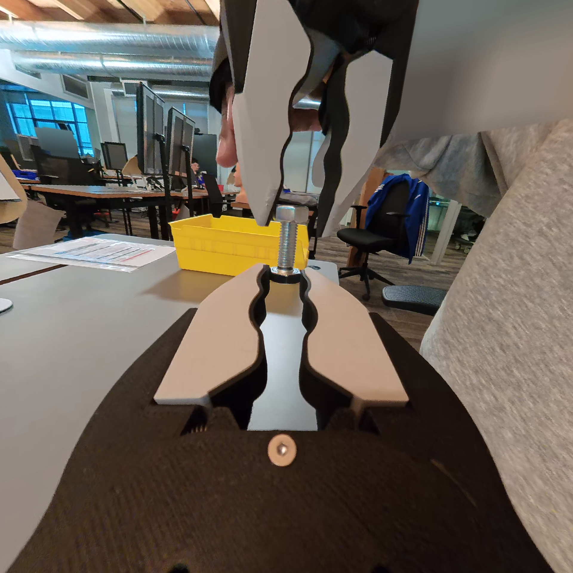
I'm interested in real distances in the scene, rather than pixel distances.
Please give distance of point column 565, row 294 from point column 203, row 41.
About 541.4 cm

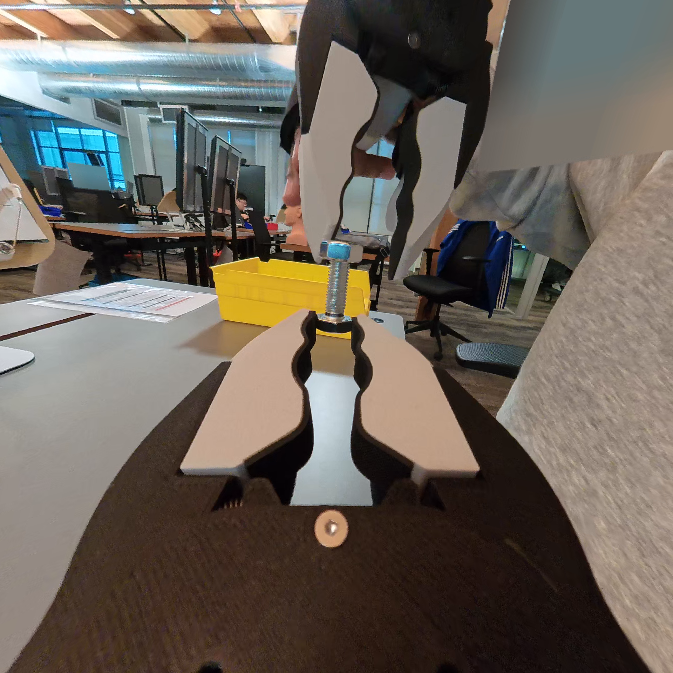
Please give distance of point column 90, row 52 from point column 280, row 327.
About 676.1 cm

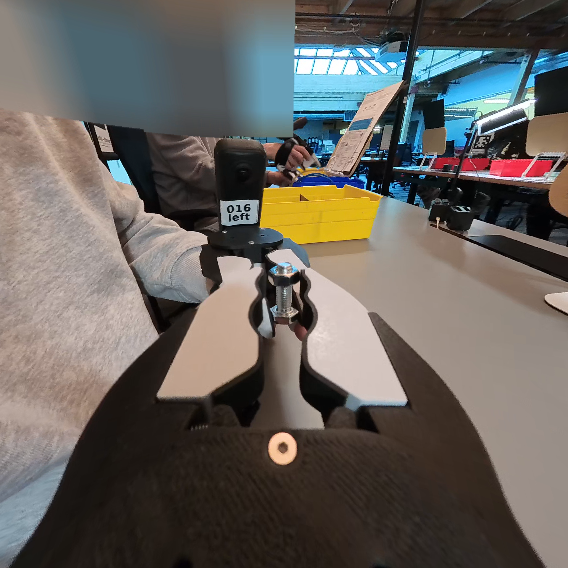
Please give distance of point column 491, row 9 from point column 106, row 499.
About 838.5 cm

